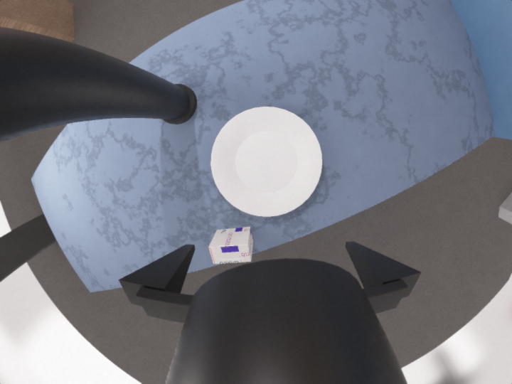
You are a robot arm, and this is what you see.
nearer to end effector the box at (232, 245) vs the spot at (171, 129): the box at (232, 245)
fingertips → the plate at (266, 161): 31 centimeters
fingertips to the spot at (345, 195) along approach axis: 31 centimeters
fingertips → the spot at (375, 203): 43 centimeters
